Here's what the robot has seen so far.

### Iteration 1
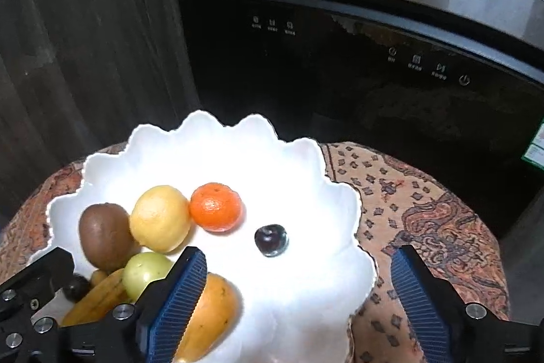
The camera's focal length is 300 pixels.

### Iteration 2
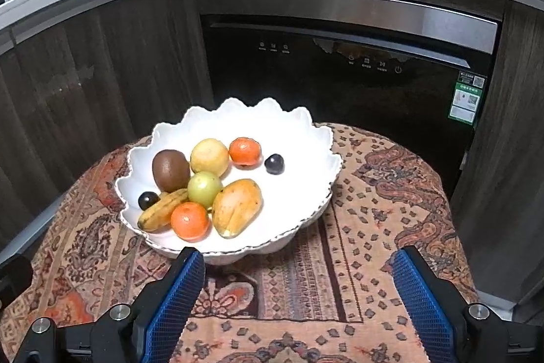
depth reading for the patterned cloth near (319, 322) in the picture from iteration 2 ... 26.9 centimeters
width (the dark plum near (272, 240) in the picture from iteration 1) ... 2.7 centimeters
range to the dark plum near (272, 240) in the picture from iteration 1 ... 24.6 centimeters
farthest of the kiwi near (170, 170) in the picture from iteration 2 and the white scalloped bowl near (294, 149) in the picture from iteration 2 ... The white scalloped bowl
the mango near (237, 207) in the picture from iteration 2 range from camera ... 34.2 centimeters
